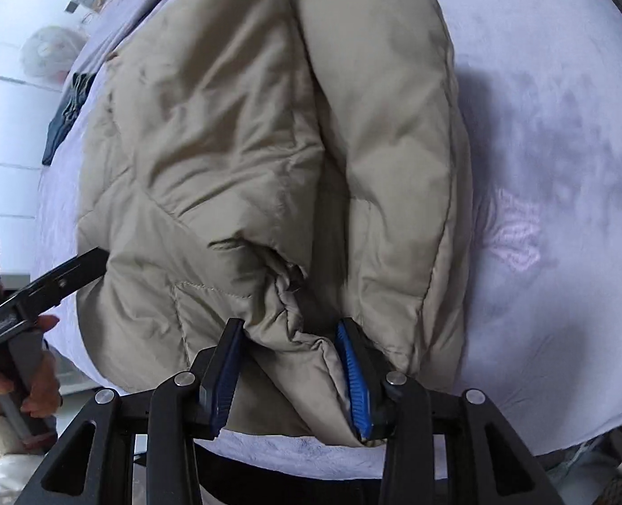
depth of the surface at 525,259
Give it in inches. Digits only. 5
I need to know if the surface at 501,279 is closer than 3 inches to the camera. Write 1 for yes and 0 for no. 0
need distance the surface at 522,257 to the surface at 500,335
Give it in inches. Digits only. 2
